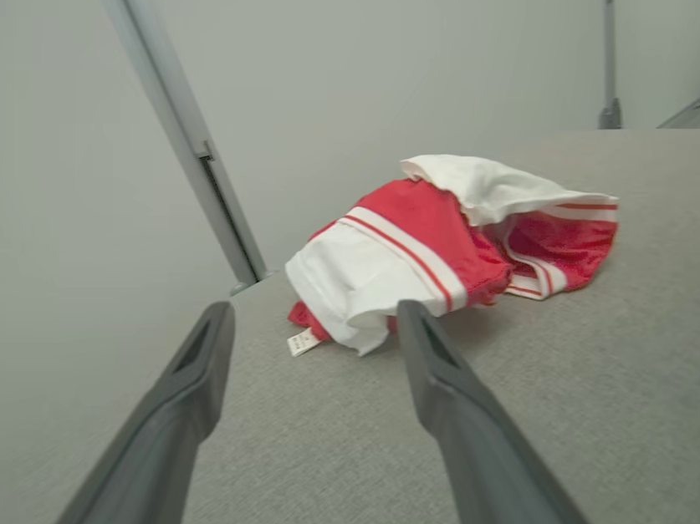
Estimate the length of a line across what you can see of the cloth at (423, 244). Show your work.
True size: about 21.7 cm
Opposite edges: (293, 285), (592, 193)
Size in pixels = sqrt((592 - 293)^2 + (285 - 193)^2) = 313 px
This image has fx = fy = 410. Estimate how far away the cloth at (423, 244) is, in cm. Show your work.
Depth = focal length * true size / size in pixels = 410 * 21.7 / 313 = 28.4 cm
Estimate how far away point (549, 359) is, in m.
0.240
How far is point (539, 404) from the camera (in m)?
0.216
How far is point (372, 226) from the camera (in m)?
0.293
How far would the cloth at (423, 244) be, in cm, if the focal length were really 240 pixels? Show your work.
Depth = focal length * true size / size in pixels = 240 * 21.7 / 313 = 16.6 cm
